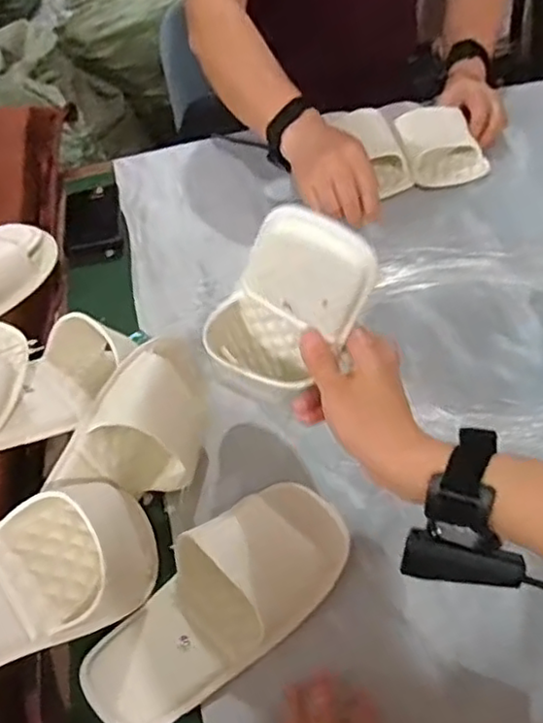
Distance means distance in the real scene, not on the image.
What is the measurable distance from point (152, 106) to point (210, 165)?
893mm

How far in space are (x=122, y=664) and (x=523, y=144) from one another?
0.849 m

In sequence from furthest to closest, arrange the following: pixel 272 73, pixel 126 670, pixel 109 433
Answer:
pixel 272 73
pixel 109 433
pixel 126 670

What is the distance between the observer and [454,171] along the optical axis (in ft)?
2.988

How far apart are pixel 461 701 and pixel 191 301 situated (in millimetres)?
486

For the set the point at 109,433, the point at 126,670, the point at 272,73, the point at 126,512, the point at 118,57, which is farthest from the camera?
the point at 118,57

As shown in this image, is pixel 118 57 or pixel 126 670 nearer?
pixel 126 670

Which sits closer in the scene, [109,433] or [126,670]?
[126,670]

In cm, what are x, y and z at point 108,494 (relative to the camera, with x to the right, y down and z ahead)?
(-12.0, 9.8, 45.3)

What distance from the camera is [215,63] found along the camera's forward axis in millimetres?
878

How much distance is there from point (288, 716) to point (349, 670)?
87mm

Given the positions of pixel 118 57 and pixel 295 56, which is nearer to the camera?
pixel 295 56

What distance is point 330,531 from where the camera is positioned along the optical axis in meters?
0.488

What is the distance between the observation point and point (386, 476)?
41.1cm

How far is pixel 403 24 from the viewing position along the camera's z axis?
3.653ft

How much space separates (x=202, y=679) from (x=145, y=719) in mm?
47

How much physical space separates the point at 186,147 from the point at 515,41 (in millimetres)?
1750

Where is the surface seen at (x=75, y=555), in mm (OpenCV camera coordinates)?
(-139, 138, 428)

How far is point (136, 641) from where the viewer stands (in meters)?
0.421

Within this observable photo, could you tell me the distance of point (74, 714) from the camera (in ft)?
1.318

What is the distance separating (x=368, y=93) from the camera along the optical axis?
1.142 metres

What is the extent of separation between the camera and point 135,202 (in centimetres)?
91.6

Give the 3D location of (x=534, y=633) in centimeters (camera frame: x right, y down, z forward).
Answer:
(17.4, 18.3, 43.7)
